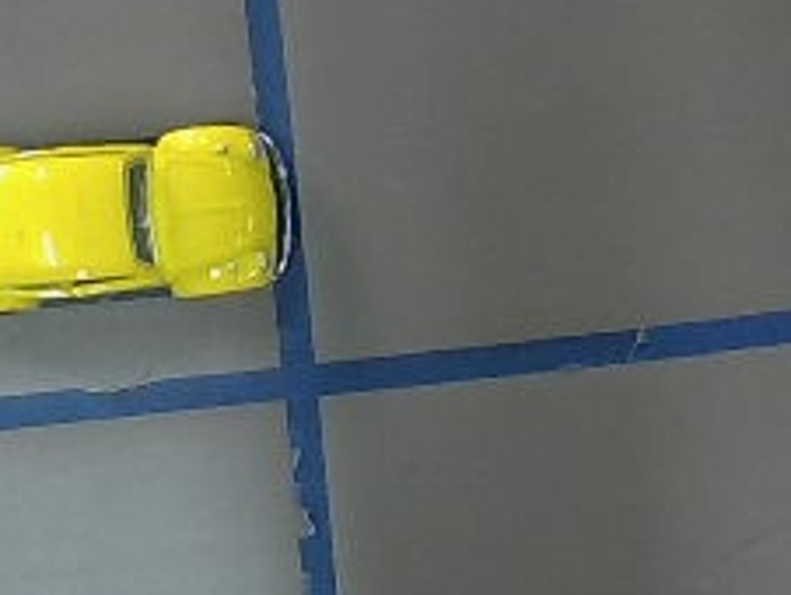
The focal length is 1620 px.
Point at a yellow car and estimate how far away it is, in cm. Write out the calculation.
Location: (180, 215)
Endpoints: (85, 144), (100, 297)
Size in the image = sqrt((100 - 85)^2 + (297 - 144)^2) = 154 px
True size ≈ 4.2 cm
Depth = focal length * true size / size in the image = 1620 * 4.2 / 154 = 44.2 cm
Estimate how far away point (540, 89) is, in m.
0.476
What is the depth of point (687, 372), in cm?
48.3
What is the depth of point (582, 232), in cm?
48.0
